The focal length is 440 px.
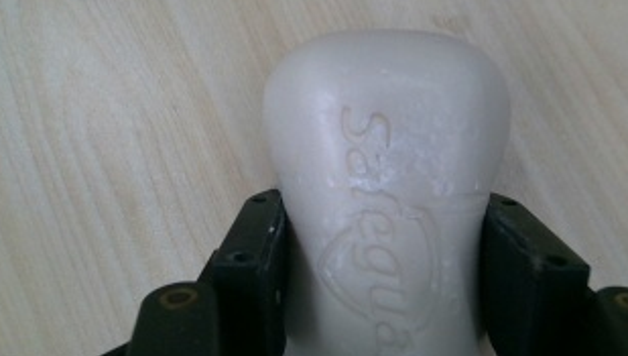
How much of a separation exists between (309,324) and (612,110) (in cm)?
12.5

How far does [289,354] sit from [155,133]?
90mm

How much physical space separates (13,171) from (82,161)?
0.072ft

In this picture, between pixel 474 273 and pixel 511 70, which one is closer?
pixel 474 273

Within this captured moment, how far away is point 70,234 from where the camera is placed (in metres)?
0.140

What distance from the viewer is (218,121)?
141 millimetres

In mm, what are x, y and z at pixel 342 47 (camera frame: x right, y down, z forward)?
(5, -22, 76)

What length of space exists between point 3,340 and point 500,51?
18.1 centimetres

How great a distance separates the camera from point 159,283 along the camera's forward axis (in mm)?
139

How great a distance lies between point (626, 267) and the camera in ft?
0.445

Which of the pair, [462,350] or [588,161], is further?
[588,161]

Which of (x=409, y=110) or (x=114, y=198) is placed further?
(x=114, y=198)

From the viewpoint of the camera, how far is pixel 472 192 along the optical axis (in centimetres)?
7.4

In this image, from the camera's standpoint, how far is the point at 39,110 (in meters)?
0.143

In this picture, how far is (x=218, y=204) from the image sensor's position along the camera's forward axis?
0.140 meters

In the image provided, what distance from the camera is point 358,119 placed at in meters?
0.071

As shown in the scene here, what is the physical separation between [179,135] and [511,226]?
0.339 ft

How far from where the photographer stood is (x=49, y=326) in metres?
0.139

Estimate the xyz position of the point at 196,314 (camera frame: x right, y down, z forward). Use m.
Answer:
(-0.017, 0.019, 0.063)

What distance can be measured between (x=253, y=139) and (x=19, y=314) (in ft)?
0.297

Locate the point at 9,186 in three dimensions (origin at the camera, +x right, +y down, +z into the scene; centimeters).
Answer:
(-9.5, 0.3, 14.2)
